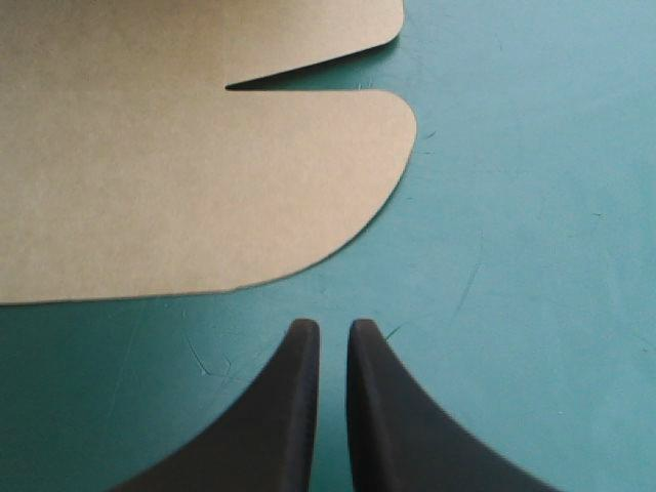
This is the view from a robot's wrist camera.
Q1. Would you say the spot at pixel (162,234) sits under 56 cm away from the camera? Yes or no?
A1. yes

Q2. What's the camera's distance to the spot at pixel (195,340), in cm? Answer in a sentence.
A2. I'd estimate 21.9 cm.

Q3. Any idea how far the spot at pixel (190,415) is from the spot at pixel (442,449), in cm? Tell me briefly.
A3. Roughly 16.2 cm.

Q4. Straight-line distance, the spot at pixel (332,386) to the spot at pixel (195,340), in cm? Answer in a sentence.
A4. They're about 6.2 cm apart.

Q5. Which is at less depth: the spot at pixel (190,415) or the spot at pixel (442,449)? Answer in a sentence.
A5. The spot at pixel (442,449) sits closer.

Q6. So how far away from us is the spot at pixel (581,96) in this picture, in cm? Answer in a sentence.
A6. I'd say 27.0 cm.

Q7. Which of the spot at pixel (332,386) or the spot at pixel (601,63) is the shorter distance from the camera? Answer in a sentence.
A7. The spot at pixel (332,386) is in front.

